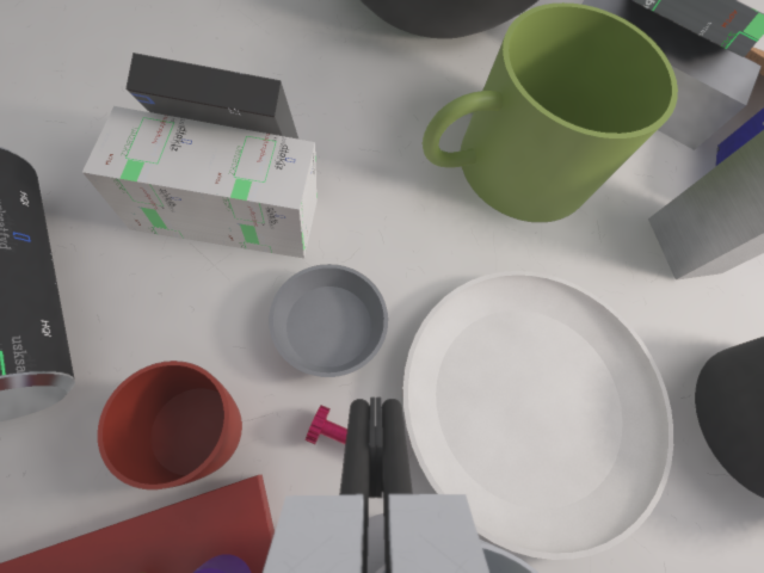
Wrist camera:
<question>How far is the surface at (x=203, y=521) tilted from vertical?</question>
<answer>Roughly 90°</answer>
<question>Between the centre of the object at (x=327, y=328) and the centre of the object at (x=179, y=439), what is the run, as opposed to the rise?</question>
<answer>Roughly 87 millimetres</answer>
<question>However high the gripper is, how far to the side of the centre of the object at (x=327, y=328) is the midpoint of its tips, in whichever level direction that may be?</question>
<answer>Roughly 61 millimetres</answer>
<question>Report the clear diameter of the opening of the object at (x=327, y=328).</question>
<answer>Roughly 60 millimetres</answer>
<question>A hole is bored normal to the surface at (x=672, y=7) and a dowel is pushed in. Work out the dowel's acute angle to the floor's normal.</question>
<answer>Roughly 63°</answer>
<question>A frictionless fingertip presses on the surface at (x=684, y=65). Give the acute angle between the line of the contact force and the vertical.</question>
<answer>Roughly 1°</answer>
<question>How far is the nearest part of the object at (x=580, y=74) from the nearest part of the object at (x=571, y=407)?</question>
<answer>Roughly 46 millimetres</answer>
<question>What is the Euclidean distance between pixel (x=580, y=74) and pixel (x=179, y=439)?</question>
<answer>Roughly 329 millimetres</answer>
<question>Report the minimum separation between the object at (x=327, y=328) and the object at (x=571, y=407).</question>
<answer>Roughly 15 millimetres</answer>
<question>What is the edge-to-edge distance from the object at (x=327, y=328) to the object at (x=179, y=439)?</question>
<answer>Roughly 30 millimetres</answer>
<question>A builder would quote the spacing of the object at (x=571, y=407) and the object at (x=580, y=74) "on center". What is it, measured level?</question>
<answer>Roughly 170 millimetres</answer>
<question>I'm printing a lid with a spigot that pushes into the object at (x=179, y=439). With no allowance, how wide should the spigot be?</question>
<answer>Roughly 47 millimetres</answer>
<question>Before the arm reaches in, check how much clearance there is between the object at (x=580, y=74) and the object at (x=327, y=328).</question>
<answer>Roughly 84 millimetres</answer>
